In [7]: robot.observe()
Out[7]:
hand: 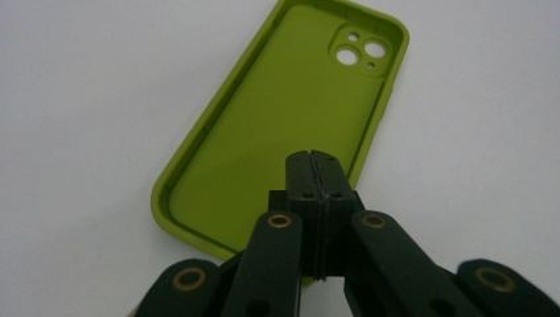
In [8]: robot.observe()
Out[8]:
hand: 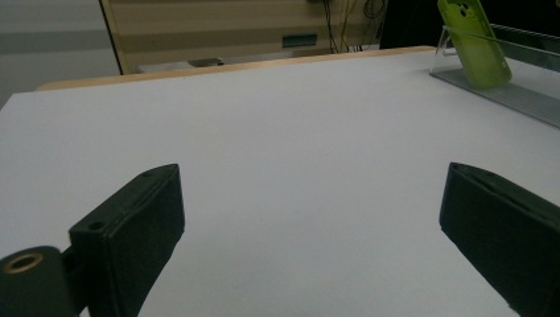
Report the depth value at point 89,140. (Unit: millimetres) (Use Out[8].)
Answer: 271
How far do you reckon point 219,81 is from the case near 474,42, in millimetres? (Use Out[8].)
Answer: 353
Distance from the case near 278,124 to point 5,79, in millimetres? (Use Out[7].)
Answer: 141
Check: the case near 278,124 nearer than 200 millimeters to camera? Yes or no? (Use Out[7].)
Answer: yes
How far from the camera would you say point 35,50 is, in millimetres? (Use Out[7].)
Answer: 153
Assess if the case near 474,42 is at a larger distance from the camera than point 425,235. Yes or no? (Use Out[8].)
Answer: yes
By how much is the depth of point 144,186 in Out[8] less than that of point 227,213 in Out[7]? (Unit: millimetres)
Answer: 49
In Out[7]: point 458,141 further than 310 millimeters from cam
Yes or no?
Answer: no
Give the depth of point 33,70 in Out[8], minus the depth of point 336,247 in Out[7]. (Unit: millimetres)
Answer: 1070
